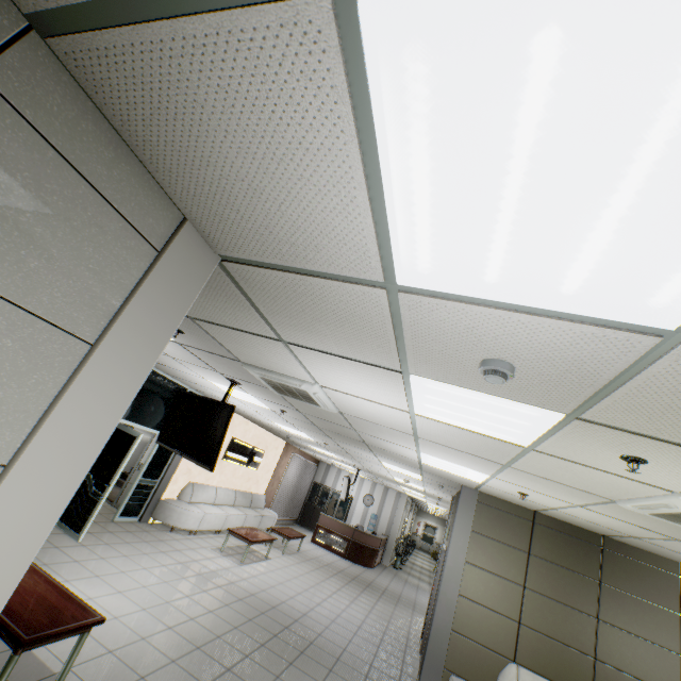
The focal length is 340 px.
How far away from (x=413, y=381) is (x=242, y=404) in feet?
20.8

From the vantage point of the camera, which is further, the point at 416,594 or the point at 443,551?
the point at 416,594

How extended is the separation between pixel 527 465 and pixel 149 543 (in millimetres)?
7663

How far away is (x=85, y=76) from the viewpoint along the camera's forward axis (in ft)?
3.53

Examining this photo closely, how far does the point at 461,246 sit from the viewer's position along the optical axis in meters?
1.14

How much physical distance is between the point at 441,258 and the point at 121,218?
1.26 meters

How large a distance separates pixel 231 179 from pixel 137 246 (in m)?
0.54

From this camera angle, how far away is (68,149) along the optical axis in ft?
3.78

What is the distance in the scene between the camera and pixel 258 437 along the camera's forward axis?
40.8 feet

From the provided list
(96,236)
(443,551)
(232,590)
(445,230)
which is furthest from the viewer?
(443,551)

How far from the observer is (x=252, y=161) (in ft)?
3.74

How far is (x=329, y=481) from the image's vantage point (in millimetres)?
18453

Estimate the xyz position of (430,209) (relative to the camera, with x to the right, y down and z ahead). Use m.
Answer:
(0.28, -0.40, 1.05)

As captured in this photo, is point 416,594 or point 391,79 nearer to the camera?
point 391,79

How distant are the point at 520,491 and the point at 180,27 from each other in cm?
566

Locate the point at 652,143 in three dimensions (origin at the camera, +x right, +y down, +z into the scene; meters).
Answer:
(0.64, -0.41, 0.70)

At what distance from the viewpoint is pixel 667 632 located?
194 inches

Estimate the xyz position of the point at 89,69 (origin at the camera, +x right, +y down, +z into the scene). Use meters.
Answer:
(-0.77, -0.83, 1.05)

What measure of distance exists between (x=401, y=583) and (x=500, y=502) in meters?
10.0

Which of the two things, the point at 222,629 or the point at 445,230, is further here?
the point at 222,629

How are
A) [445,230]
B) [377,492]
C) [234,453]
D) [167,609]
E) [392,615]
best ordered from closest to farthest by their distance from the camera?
[445,230] → [167,609] → [392,615] → [234,453] → [377,492]

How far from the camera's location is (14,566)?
1258 millimetres

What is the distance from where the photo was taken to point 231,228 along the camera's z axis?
154 cm
